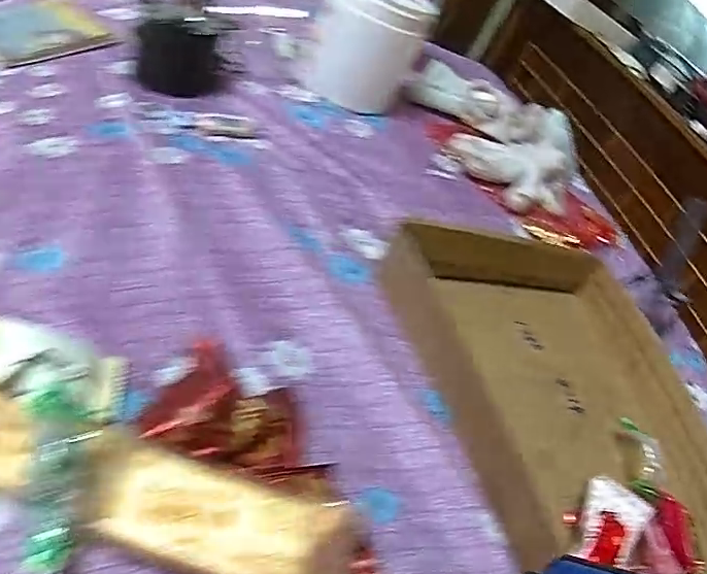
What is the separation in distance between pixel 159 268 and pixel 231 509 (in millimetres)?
140

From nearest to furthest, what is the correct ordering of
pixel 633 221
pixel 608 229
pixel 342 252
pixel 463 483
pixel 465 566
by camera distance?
pixel 465 566 → pixel 463 483 → pixel 342 252 → pixel 608 229 → pixel 633 221

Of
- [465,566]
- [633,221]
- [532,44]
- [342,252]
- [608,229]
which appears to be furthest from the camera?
[532,44]

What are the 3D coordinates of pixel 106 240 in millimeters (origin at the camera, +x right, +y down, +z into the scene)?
(-116, -25, 288)

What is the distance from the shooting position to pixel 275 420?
23.0 cm

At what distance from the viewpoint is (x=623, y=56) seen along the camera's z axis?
1.198 metres

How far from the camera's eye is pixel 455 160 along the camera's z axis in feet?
1.756

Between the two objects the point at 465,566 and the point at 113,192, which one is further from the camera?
the point at 113,192

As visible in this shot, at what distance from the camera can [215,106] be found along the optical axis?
1.388 ft

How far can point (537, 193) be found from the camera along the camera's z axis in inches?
21.10

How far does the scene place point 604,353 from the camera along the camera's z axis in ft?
1.443

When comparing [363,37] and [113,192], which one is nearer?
[113,192]

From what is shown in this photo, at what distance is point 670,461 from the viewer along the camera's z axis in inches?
15.62

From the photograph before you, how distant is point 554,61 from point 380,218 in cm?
114.4

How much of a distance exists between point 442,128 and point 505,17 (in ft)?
3.804

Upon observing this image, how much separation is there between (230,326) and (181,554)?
0.426 feet

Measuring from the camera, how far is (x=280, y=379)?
277mm

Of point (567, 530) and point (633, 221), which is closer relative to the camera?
point (567, 530)

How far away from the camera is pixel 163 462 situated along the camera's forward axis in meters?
0.193

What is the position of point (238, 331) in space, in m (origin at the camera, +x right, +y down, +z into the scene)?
(-0.052, 0.020, 0.286)

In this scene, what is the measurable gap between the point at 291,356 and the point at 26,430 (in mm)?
129

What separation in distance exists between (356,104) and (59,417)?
0.386m

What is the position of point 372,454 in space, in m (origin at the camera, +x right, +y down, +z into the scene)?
(0.009, 0.073, 0.273)
